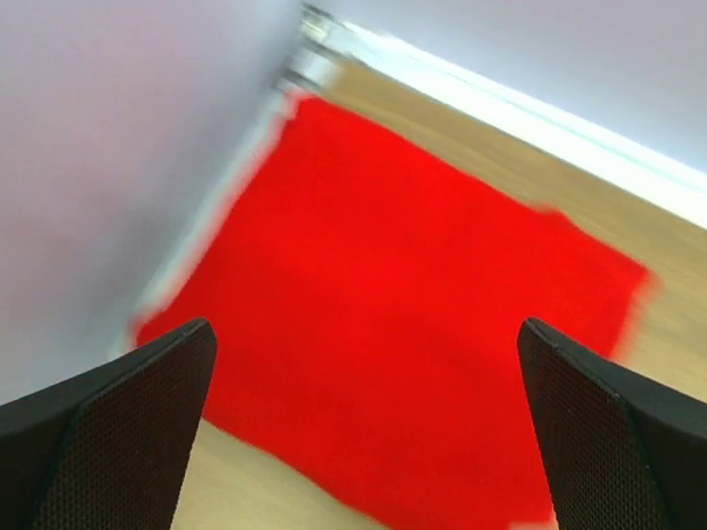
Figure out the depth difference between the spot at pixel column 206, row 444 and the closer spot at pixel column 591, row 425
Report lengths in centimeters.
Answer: 23.7
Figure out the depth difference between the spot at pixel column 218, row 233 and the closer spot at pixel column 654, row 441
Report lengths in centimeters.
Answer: 29.0
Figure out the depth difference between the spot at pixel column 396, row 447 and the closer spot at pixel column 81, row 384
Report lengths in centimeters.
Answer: 22.3
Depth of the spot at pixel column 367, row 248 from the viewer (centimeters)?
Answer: 35.2
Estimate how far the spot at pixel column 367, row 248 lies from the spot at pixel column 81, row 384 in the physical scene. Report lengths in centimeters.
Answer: 26.1
